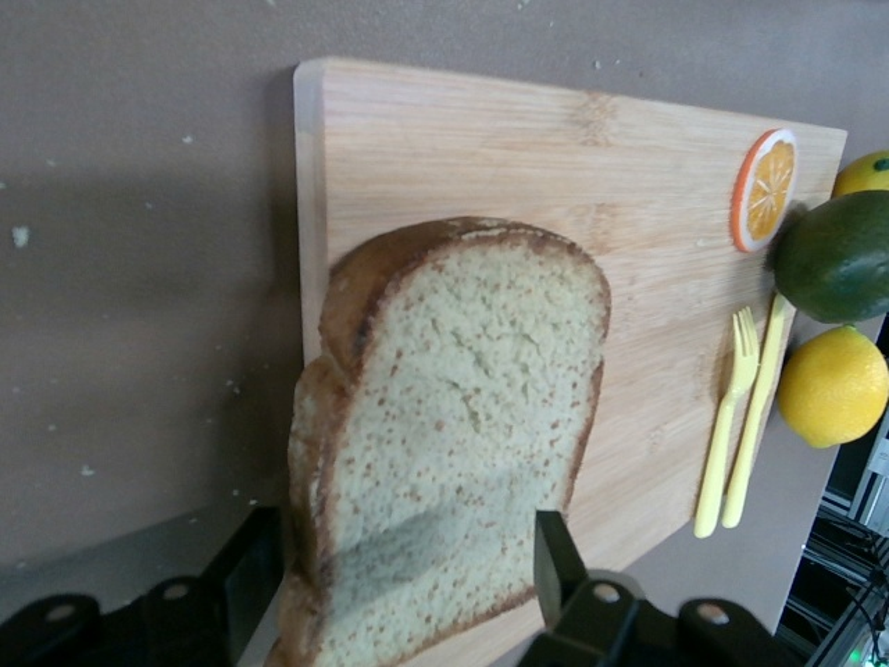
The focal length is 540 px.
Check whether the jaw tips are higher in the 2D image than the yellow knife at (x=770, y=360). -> no
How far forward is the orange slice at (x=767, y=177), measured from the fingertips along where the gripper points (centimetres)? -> 10.5
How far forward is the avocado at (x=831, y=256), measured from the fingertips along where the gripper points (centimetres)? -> 10.3
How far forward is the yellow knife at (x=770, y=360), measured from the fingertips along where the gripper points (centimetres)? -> 16.8
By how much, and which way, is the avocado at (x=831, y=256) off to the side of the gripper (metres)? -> right by 0.197
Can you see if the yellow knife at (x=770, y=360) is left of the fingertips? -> no
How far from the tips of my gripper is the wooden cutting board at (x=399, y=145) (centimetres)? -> 11.2
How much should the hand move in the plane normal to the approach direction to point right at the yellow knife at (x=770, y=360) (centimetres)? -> right by 21.2, then up by 2.5
